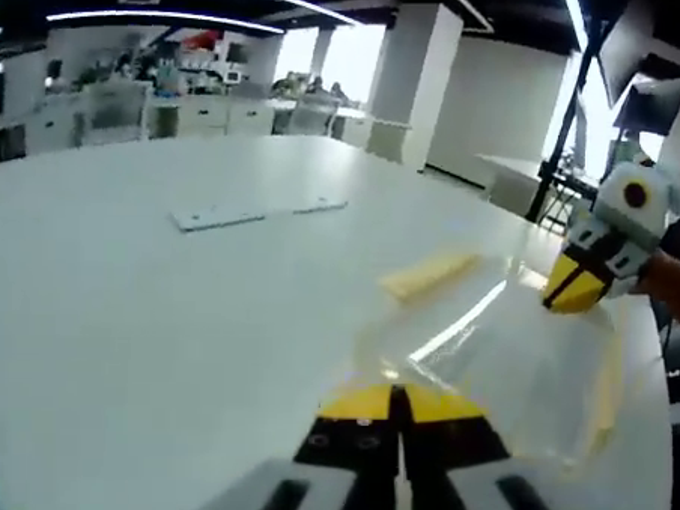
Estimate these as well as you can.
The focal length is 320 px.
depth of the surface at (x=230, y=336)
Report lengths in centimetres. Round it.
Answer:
Roughly 24 centimetres from the viewpoint.
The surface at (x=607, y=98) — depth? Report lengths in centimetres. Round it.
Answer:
That's 68 centimetres.
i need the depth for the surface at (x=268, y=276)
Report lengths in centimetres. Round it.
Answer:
Roughly 32 centimetres from the viewpoint.
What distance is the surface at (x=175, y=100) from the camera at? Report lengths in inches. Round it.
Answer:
Depth: 78 inches.
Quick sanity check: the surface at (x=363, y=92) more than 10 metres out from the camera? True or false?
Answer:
False
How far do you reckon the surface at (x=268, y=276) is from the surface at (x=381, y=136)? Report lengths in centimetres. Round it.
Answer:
I'd say 436 centimetres.
